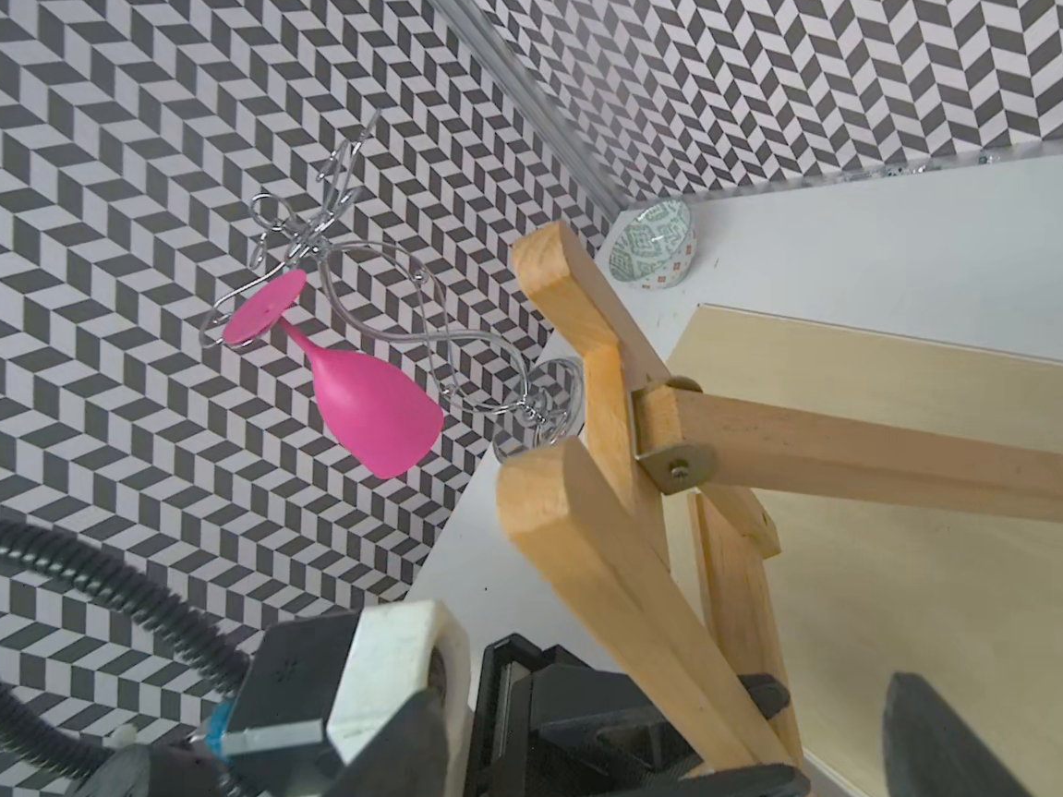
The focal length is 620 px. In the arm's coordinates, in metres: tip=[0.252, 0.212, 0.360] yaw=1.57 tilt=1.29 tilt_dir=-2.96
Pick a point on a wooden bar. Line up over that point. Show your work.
Wooden bar: at (780, 448)
Where the gripper would land: below the image
Offset right in the image ≈ 0.021 m
Offset up in the image ≈ 0.072 m
Image right, in the arm's axes = (cos(yaw), sin(yaw)) = (cos(1.57), sin(1.57)) = (0.001, 1.000)
Image up, in the arm's axes = (-sin(yaw), cos(yaw)) = (-1.000, 0.001)
Move = offset right · image right + offset up · image up = 0.021 · (0.001, 1.000) + 0.072 · (-1.000, 0.001) = (-0.072, 0.021) m
Goal = tip + move = (0.252, 0.212) + (-0.072, 0.021) = (0.180, 0.233) m
Length of the move = √((-0.072)² + 0.021²) = 0.075 m
Lined up before the move (within 0.02 m)? 0.075 ≥ 0.02, so no
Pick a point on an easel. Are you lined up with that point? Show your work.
Easel: at (886, 464)
Where the gripper would land: below the image
Offset right in the image ≈ 0.043 m
Offset up in the image ≈ 0.076 m
Image right, in the arm's axes = (cos(yaw), sin(yaw)) = (cos(1.57), sin(1.57)) = (0.001, 1.000)
Image up, in the arm's axes = (-sin(yaw), cos(yaw)) = (-1.000, 0.001)
Move = offset right · image right + offset up · image up = 0.043 · (0.001, 1.000) + 0.076 · (-1.000, 0.001) = (-0.076, 0.043) m
Goal = tip + move = (0.252, 0.212) + (-0.076, 0.043) = (0.176, 0.255) m
Length of the move = √((-0.076)² + 0.043²) = 0.087 m
Lined up (within 0.02 m)? 0.087 ≥ 0.02, so no
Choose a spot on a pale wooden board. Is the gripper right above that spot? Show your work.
Pale wooden board: at (1002, 606)
Where the gripper would land: below the image
Offset right in the image ≈ 0.057 m
Offset up in the image ≈ 0.131 m
Image right, in the arm's axes = (cos(yaw), sin(yaw)) = (cos(1.57), sin(1.57)) = (0.001, 1.000)
Image up, in the arm's axes = (-sin(yaw), cos(yaw)) = (-1.000, 0.001)
Move = offset right · image right + offset up · image up = 0.057 · (0.001, 1.000) + 0.131 · (-1.000, 0.001) = (-0.131, 0.057) m
Goal = tip + move = (0.252, 0.212) + (-0.131, 0.057) = (0.121, 0.269) m
Length of the move = √((-0.131)² + 0.057²) = 0.143 m
Lined up (within 0.02 m)? 0.143 ≥ 0.02, so no
